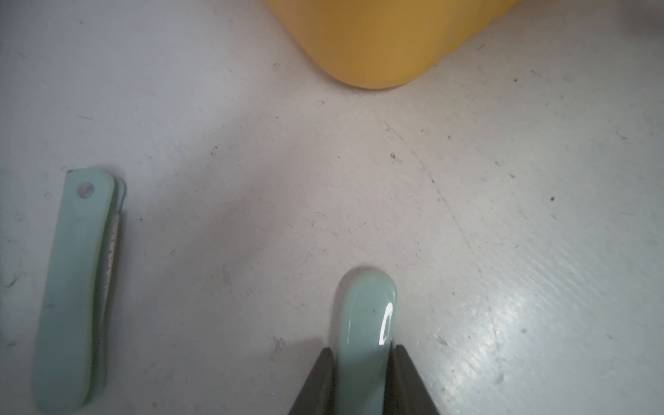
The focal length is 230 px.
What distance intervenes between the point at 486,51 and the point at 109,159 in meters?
0.196

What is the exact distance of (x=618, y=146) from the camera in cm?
10.7

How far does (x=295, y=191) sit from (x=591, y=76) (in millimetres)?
152

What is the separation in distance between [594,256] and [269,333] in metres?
0.141

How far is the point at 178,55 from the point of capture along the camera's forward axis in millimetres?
126

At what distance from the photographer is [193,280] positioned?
103mm

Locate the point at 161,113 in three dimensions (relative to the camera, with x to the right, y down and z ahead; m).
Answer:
(-0.099, -0.053, 0.120)

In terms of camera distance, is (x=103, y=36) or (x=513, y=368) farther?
(x=103, y=36)

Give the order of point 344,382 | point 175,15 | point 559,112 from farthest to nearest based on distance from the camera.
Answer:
1. point 175,15
2. point 559,112
3. point 344,382

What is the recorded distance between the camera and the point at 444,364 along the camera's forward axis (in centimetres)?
9.2

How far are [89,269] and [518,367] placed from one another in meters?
0.181

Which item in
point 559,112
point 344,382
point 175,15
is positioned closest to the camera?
point 344,382

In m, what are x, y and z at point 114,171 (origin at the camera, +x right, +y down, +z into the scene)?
(-0.117, -0.024, 0.114)

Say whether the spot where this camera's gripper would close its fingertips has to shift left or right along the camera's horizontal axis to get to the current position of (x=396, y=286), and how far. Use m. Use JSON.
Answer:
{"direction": "right", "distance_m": 0.019}

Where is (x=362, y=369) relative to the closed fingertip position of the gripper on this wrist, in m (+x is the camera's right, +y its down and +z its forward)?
(0.004, 0.001, -0.008)

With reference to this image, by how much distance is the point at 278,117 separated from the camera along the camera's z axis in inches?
4.59

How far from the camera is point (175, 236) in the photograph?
0.107 m

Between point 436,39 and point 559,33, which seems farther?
point 559,33

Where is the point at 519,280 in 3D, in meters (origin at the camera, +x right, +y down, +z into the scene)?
(0.070, 0.022, 0.098)

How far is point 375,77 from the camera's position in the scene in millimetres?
105

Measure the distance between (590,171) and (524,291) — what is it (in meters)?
0.062

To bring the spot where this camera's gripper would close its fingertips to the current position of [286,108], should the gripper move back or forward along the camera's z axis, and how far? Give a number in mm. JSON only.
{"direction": "forward", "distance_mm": 22}

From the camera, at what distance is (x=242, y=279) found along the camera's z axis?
103mm

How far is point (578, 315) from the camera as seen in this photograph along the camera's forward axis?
0.310 ft

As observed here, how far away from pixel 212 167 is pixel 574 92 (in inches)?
7.04

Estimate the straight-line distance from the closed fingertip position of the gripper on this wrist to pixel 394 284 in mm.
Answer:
32
